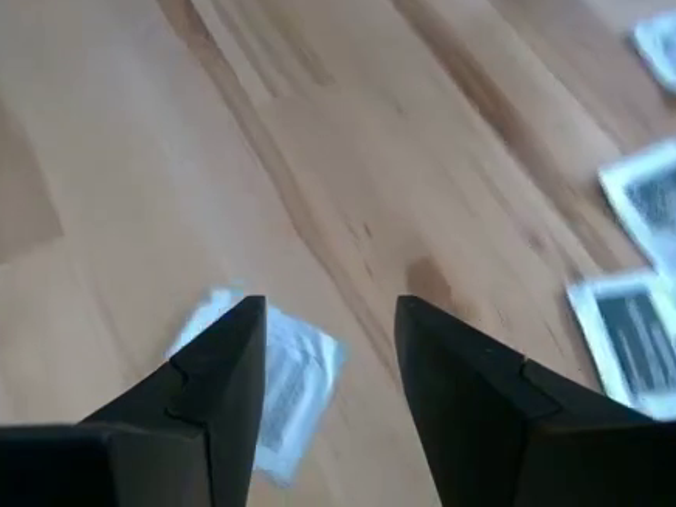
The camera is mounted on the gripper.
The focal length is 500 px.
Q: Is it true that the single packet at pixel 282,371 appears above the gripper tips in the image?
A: No.
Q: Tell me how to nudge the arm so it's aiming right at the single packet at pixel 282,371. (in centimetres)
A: 1.3 cm to the left, then 5.4 cm down.
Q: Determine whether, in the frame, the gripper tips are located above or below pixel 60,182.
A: Below.
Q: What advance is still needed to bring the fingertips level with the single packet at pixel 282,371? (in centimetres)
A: 5.3 cm.
